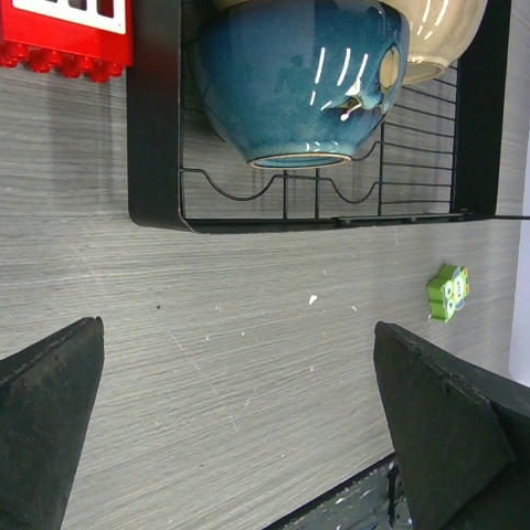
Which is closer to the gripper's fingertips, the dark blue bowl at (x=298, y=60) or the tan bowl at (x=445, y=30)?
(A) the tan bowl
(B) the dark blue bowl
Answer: (B) the dark blue bowl
